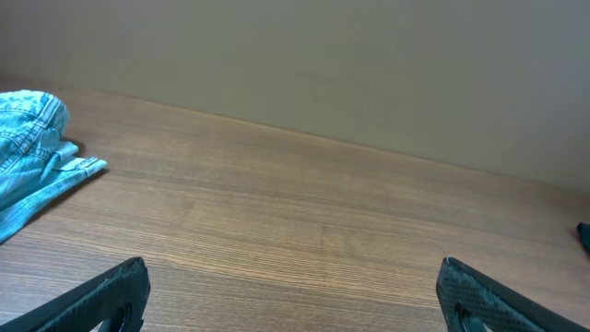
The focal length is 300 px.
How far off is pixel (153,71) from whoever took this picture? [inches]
21.8
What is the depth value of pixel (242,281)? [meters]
0.289
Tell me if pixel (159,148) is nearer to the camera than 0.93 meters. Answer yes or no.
Yes.
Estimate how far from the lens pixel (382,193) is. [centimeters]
49.0
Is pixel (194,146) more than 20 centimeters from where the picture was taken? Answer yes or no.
Yes.
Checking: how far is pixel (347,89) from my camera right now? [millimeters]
566
